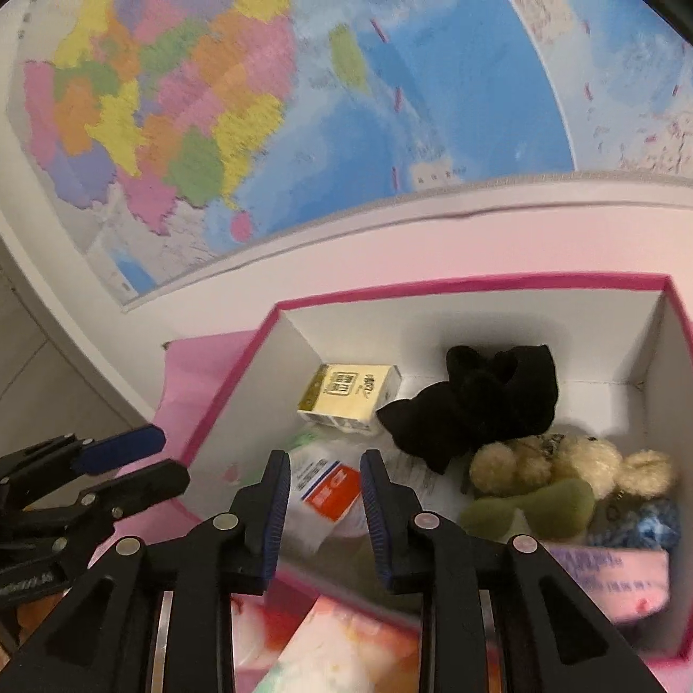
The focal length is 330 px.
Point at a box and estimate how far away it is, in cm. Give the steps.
Pixel: (345, 395)
Endpoints: (345, 432), (352, 364)
Size in the image = √((352 − 345)² + (432 − 364)²) = 68 px
True size ≈ 5.6 cm
Depth = focal length × true size ÷ size in the image = 330 × 5.6 ÷ 68 = 27.2 cm
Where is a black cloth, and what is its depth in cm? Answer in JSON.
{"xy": [505, 395], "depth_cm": 14.5}
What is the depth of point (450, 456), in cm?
15.5
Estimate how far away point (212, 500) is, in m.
0.21
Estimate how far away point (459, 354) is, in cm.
20.3
